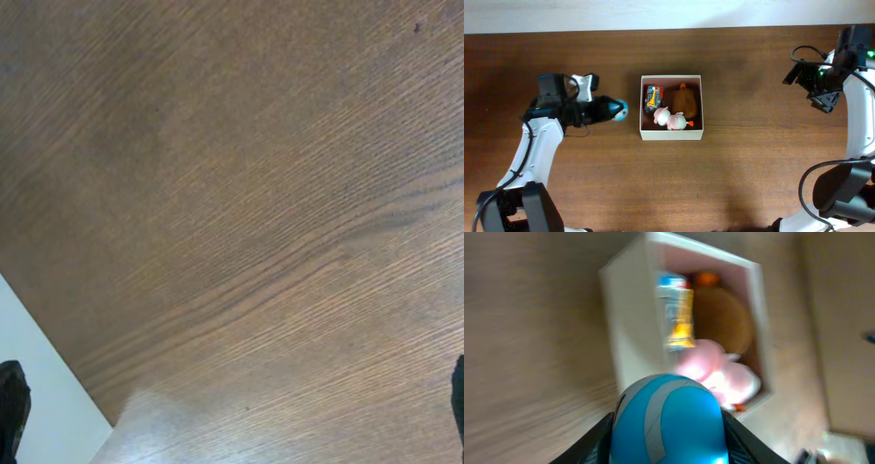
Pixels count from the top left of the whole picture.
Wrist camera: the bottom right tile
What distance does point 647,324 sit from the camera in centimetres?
19.0

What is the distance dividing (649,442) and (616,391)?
0.573 feet

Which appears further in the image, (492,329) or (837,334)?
(837,334)

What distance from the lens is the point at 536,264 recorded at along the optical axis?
0.635 feet

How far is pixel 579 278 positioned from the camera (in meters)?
0.219

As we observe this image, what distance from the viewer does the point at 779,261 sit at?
62.4 centimetres

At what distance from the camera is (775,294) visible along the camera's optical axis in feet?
1.893

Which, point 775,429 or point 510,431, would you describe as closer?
point 510,431

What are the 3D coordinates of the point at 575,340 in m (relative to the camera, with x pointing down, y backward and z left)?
(-0.008, -0.210, 0.096)

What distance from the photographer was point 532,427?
17.8 centimetres

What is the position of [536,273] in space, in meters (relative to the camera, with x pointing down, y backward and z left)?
(-0.070, -0.193, 0.125)

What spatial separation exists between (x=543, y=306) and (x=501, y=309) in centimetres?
3.2

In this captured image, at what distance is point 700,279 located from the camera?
0.288 m

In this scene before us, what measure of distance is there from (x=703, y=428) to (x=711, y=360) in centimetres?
15.2

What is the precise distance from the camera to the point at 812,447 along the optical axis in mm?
655

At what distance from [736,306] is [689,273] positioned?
0.083 m

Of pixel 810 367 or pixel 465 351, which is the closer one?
pixel 465 351

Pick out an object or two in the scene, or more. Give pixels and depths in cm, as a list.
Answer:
- blue toy (668, 422): 7.2 cm
